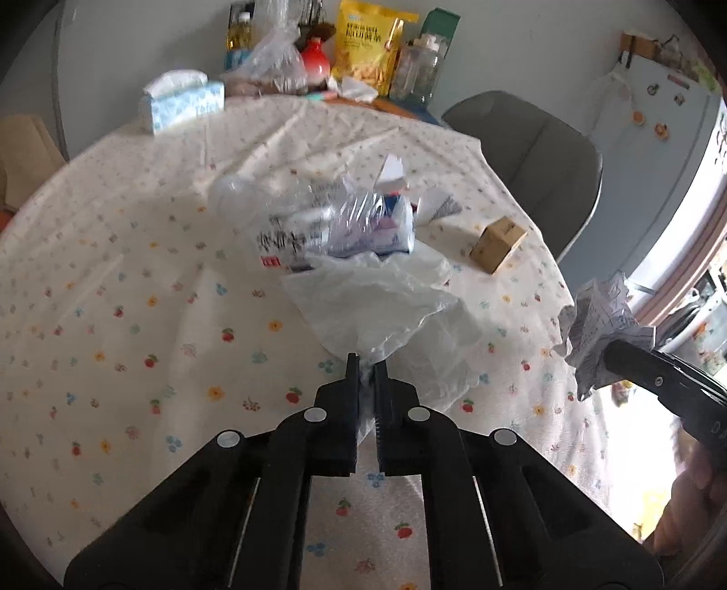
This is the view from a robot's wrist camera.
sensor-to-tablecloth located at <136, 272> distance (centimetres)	14
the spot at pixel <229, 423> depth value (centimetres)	10
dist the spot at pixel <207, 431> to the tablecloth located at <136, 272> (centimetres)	11
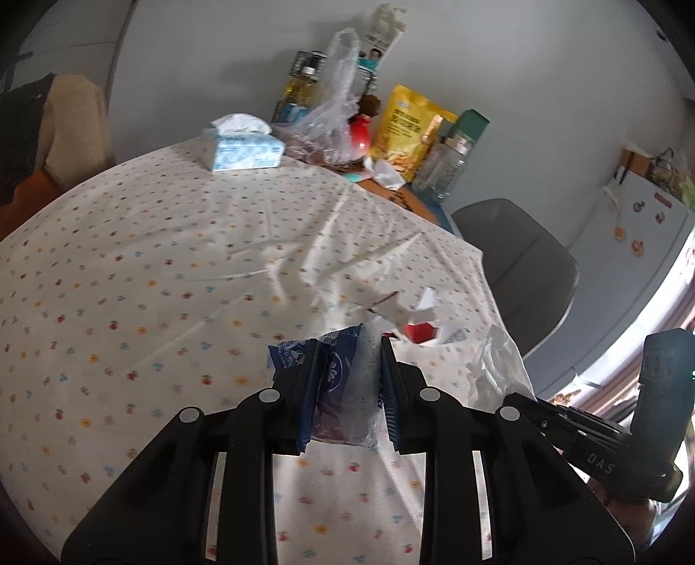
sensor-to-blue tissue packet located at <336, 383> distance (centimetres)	10
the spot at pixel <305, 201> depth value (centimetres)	41
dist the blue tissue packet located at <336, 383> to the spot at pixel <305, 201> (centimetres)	36
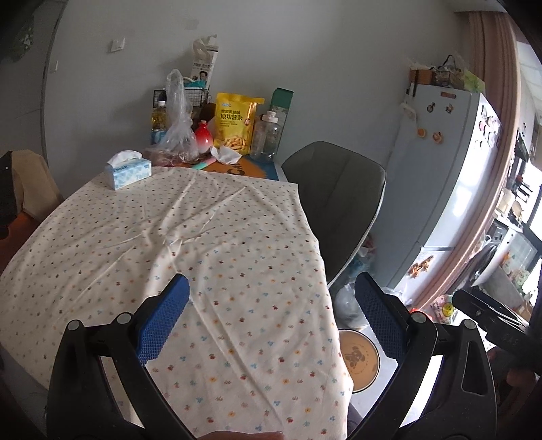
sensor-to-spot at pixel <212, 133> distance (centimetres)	85
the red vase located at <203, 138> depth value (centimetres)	79
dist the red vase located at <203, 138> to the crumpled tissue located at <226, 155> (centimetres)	12
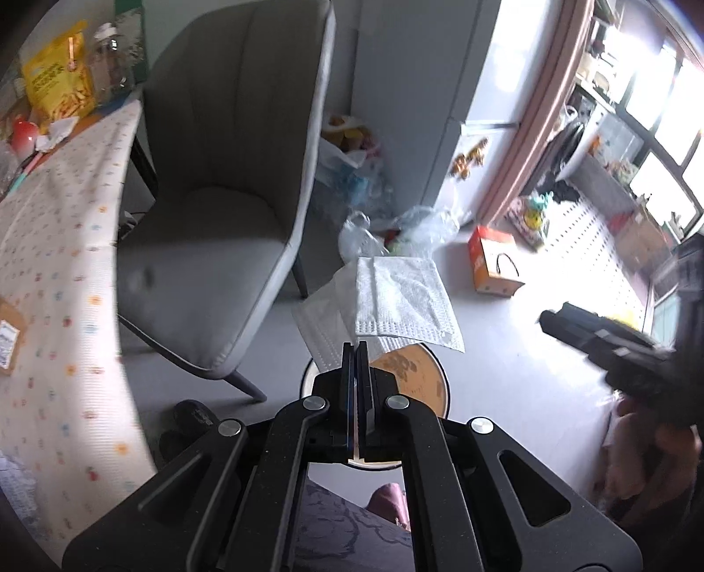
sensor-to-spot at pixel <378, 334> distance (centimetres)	12
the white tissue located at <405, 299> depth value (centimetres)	14
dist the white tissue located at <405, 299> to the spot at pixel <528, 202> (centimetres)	148
